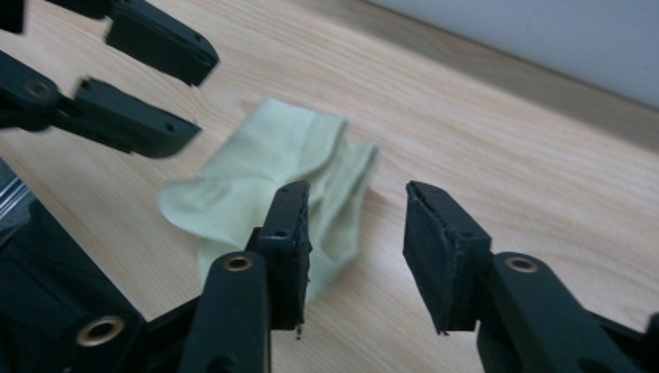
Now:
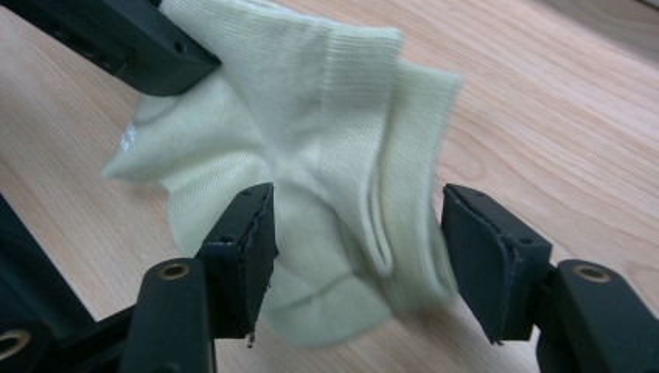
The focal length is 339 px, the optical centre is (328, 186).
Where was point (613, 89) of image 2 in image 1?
[462, 104]
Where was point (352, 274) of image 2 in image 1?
hidden
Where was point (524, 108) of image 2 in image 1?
[403, 124]
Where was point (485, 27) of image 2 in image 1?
[377, 73]
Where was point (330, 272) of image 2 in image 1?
hidden
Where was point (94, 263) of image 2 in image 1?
[123, 263]
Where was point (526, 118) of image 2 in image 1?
[404, 131]
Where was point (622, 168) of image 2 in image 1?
[467, 156]
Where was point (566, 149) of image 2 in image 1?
[431, 148]
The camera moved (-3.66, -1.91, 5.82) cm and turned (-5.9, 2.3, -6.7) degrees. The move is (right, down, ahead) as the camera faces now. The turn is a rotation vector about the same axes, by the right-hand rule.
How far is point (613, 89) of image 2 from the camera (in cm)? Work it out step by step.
In image 1: (462, 104)
Lens distortion: small
Without the rotation = (462, 104) rotated by (5.9, -2.3, 6.7) degrees = (461, 84)
Parallax in x = 461 - 613 = -152 px
Pixels from centre = 461 - 328 = 133 px
Depth = (focal length * move right - pixels from centre * move ahead) / parallax = (339 * (-3.66) - 133 * 5.82) / (-152) = (-1240.74 - 774.06) / (-152) = -2014.8 / (-152) = 13.3 cm
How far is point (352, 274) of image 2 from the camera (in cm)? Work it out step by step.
In image 1: hidden, so can't triangulate
Depth ~ 9.5 cm
